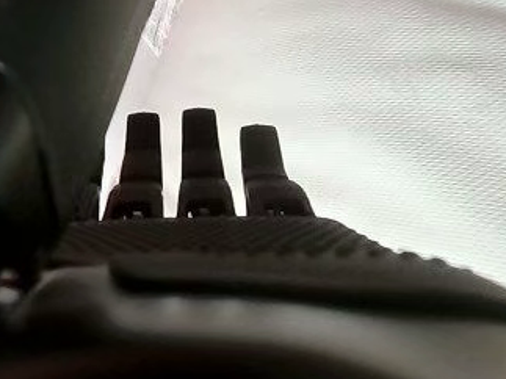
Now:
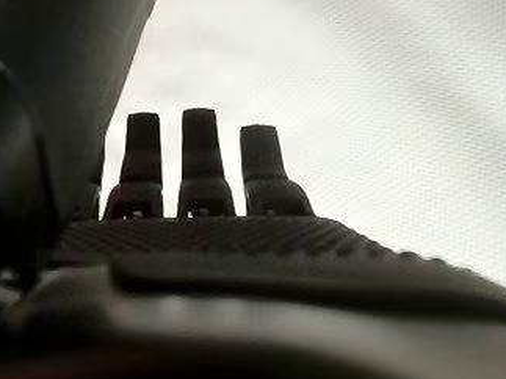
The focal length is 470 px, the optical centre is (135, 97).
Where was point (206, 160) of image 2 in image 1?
on the gripper
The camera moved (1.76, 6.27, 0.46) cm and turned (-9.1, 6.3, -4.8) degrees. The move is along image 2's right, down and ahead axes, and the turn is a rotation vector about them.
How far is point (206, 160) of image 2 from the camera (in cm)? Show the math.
In image 1: it moves with the camera, so can't triangulate
Estimated depth ~ 13.0 cm
